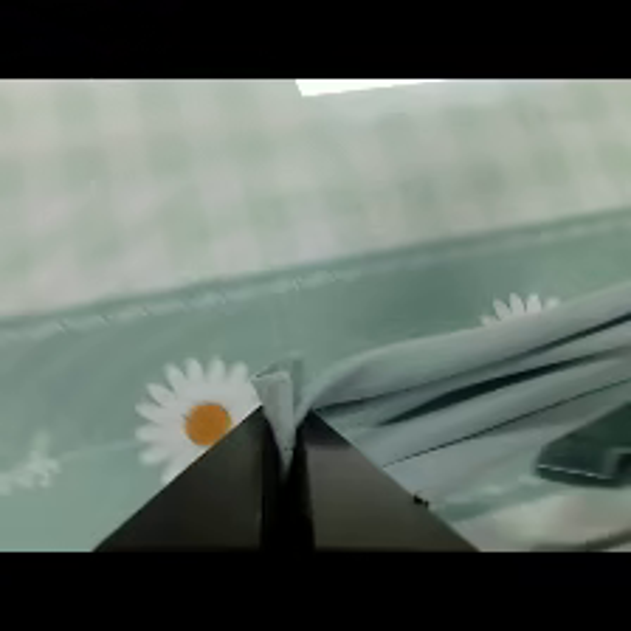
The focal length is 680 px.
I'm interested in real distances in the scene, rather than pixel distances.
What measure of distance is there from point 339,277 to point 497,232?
0.170m

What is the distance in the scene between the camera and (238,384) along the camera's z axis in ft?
1.889

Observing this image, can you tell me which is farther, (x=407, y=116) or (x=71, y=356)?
(x=407, y=116)

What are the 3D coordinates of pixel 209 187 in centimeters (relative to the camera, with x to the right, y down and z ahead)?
(-8.0, -13.2, 64.1)

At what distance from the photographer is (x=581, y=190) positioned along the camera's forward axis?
2.289ft

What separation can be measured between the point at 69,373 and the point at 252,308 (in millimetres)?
164

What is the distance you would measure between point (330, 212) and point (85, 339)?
0.835 ft

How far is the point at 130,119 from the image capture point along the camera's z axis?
2.158ft

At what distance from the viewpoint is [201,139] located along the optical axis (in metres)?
0.660

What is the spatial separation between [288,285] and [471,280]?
17.6 cm

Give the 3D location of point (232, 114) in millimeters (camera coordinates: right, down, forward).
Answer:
(-62, -212, 676)

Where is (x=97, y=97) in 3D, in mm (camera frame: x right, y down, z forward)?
(-193, -225, 662)

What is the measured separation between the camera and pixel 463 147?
2.282 ft

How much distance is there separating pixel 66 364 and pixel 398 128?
0.400m

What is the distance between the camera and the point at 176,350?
0.580 m

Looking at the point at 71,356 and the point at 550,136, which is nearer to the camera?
the point at 71,356

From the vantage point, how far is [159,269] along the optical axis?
60.4cm

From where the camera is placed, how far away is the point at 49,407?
0.552 metres

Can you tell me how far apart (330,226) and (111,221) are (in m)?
0.203

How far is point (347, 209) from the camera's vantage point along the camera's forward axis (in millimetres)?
652
